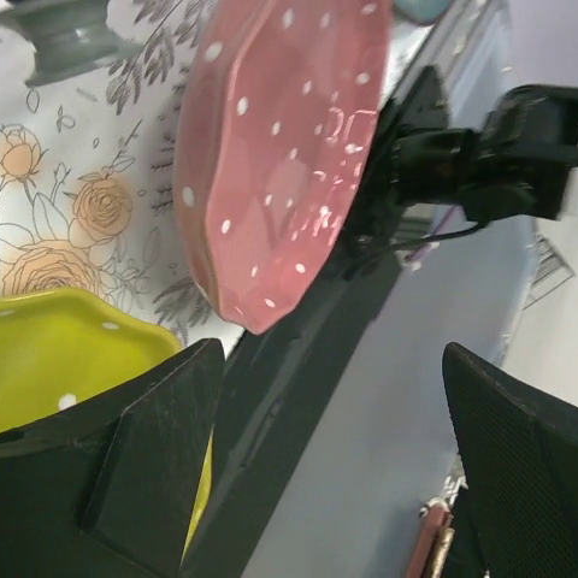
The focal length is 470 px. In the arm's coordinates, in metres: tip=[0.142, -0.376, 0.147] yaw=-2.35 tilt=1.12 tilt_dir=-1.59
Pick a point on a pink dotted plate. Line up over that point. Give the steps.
Pink dotted plate: at (277, 121)
Where the gripper would land: (107, 300)
Offset right in the picture ≈ 0.057 m
Offset up in the picture ≈ 0.082 m
Picture right, in the arm's axes = (cos(yaw), sin(yaw)) = (cos(-2.35), sin(-2.35)) = (-0.703, -0.711)
Picture up, in the arm's axes = (-sin(yaw), cos(yaw)) = (0.711, -0.703)
Move = offset right * picture right + offset up * picture up = 0.057 * (-0.703, -0.711) + 0.082 * (0.711, -0.703) = (0.018, -0.098) m
Goal = tip + move = (0.142, -0.376) + (0.018, -0.098) = (0.160, -0.474) m
Length of the move = sqrt(0.018^2 + (-0.098)^2) = 0.100 m
Lined up already (within 0.02 m)? 0.100 >= 0.02, so no
